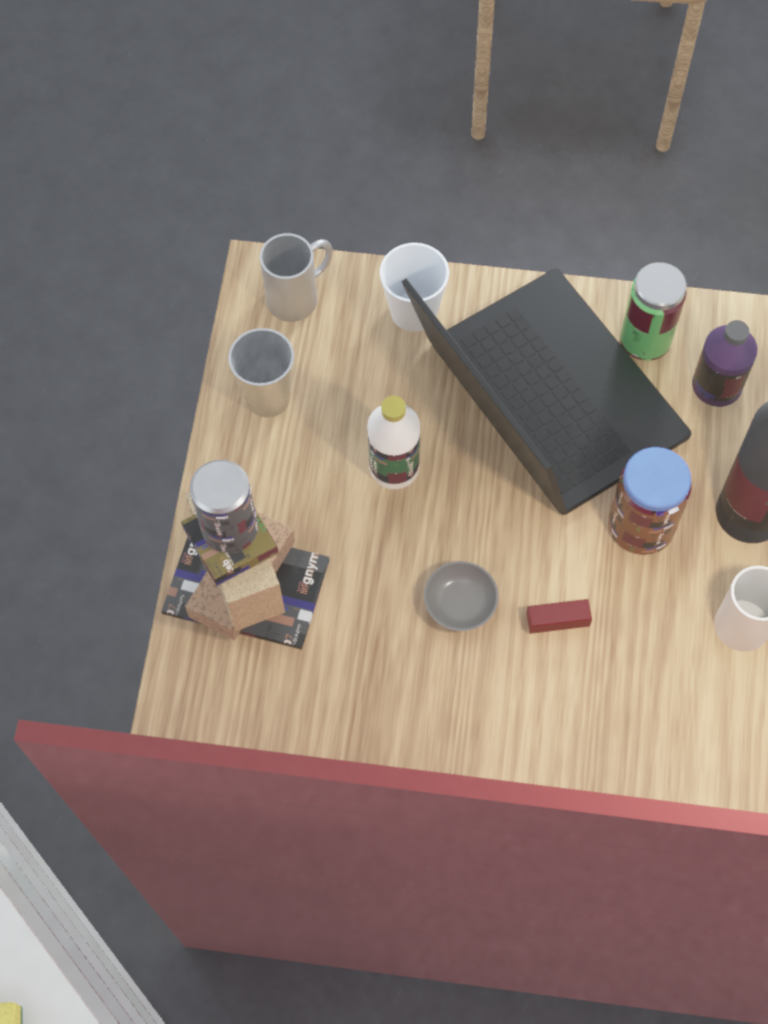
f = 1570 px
[request] Can you tell how far the block @ (559, 616) is from the camera? Tell me briefly.
[reply] The block @ (559, 616) appears at a camera distance of 1.95 m.
[request] Can you tell how far the can @ (224, 506) is from the camera? Tell me briefly.
[reply] The can @ (224, 506) appears at a camera distance of 1.73 m.
[request] Can you tell how far the jar @ (653, 311) is from the camera? Tell me briefly.
[reply] The jar @ (653, 311) appears at a camera distance of 2.01 m.
[request] Can you tell how far the bowl @ (461, 596) is from the camera? Tell me briefly.
[reply] The bowl @ (461, 596) appears at a camera distance of 1.99 m.
[request] Can you tell how far the spot at (416, 941) is from the camera? Answer in a sentence.
[reply] The spot at (416, 941) appears at a camera distance of 2.22 m.
[request] Can you tell how far the spot at (523, 66) is from the camera? Answer in a sentence.
[reply] The spot at (523, 66) appears at a camera distance of 3.32 m.
[request] Estimate depth: the spot at (724, 223). Answer in a sentence.
[reply] The z-distance from the camera to the spot at (724, 223) is 3.15 m.
[request] Estimate the distance between the camera and the spot at (227, 621). Answer in a sentence.
[reply] Measured from the camera, the spot at (227, 621) is 1.93 m away.
